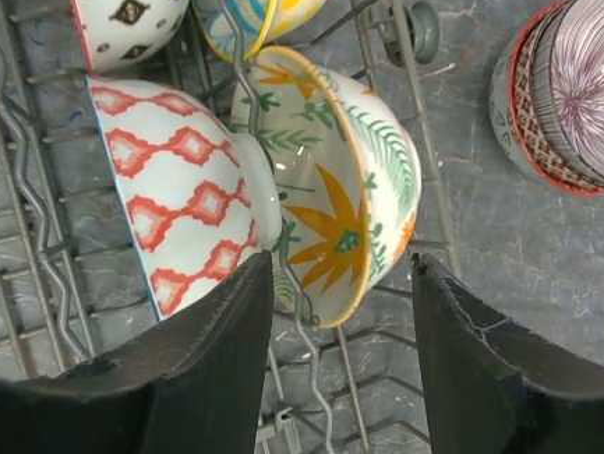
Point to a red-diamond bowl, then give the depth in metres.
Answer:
(189, 201), 0.178 metres

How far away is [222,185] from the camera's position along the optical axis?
0.614 feet

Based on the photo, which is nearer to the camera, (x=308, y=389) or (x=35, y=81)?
(x=35, y=81)

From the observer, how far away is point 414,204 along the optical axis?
0.708 feet

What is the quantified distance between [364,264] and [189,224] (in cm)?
6.2

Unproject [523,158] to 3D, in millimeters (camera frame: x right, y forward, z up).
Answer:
(128, 303, 39)

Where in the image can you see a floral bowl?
[349,172]

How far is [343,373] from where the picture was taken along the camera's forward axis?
323mm

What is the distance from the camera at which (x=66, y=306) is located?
272mm

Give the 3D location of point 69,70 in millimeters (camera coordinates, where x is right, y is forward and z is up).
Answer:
(-112, 268, 75)

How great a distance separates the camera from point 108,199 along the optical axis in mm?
279

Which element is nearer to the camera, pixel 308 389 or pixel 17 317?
pixel 17 317

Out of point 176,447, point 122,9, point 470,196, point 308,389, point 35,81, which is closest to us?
point 176,447

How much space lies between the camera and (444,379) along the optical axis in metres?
0.094

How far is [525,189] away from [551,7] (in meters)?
0.122

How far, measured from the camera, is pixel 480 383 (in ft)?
0.231

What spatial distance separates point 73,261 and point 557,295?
312 millimetres

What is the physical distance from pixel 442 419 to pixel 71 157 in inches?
9.20

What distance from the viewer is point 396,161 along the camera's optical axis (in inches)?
7.95
